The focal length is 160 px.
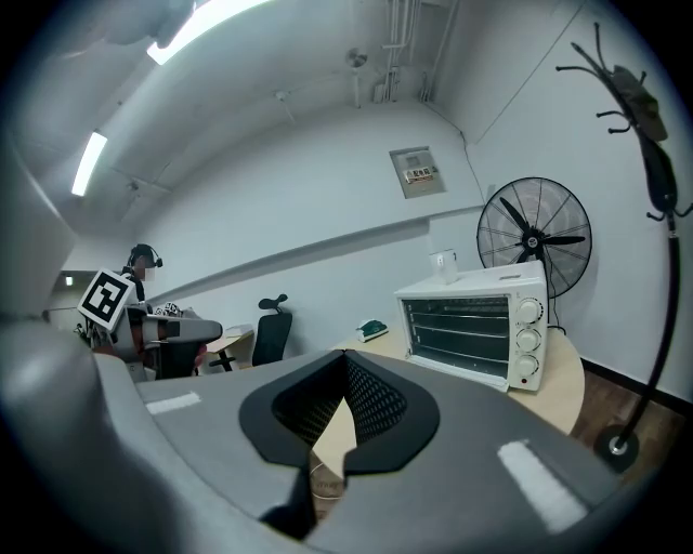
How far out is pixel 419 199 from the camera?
1.373m

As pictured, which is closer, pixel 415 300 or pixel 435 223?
pixel 415 300

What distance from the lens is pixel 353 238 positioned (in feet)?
5.129

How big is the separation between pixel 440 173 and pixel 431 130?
0.578 m

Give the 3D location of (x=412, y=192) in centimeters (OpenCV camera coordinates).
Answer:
(59.6, -74.6, 139.4)

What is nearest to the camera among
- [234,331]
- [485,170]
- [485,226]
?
[485,226]

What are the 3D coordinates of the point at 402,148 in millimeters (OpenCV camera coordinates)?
(545, -1241, 1387)

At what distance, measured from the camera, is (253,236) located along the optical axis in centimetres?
151.4

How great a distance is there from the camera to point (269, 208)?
1.499m

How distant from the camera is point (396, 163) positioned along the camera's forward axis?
4.640ft

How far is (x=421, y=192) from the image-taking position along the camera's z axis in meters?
1.385

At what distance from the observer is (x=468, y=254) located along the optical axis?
1.370 m

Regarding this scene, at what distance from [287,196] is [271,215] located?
25.1 cm

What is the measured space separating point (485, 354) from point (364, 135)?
6.476ft

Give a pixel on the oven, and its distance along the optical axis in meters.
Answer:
(478,324), 0.339 meters

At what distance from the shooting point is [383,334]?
0.842 m

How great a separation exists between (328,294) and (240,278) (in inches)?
40.82

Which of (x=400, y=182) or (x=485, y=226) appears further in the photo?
(x=400, y=182)
